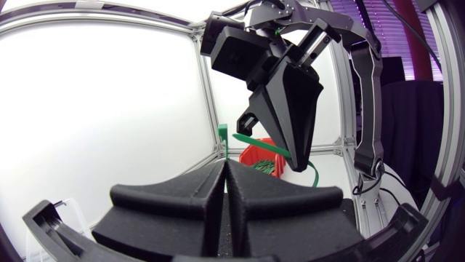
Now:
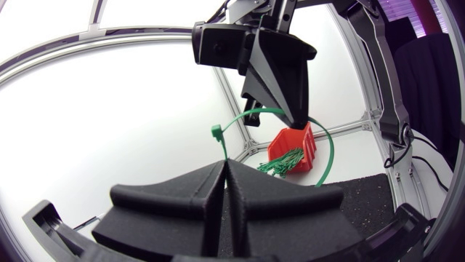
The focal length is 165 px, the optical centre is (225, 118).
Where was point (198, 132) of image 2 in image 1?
[172, 127]
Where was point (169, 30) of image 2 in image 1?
[164, 17]
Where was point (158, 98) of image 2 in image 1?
[140, 85]
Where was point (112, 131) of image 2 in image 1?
[88, 111]
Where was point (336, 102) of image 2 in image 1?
hidden
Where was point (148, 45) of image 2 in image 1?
[141, 28]
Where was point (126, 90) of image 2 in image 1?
[109, 71]
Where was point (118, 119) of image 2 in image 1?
[96, 100]
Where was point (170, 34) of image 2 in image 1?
[165, 22]
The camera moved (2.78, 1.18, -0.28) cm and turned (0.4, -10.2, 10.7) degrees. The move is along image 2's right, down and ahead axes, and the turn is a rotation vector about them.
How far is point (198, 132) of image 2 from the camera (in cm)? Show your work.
Same point in image 1: (172, 127)
Lens distortion: small
With the camera's turn undone = (172, 127) rotated by (-0.4, 10.2, -10.7) degrees = (205, 134)
Parallax in x = 205 - 198 = 7 px, too small to triangulate
Depth ~ 78.3 cm
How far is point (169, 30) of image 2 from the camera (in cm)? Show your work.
Same point in image 1: (164, 17)
Lens distortion: too large to triangulate
Depth ~ 73.3 cm
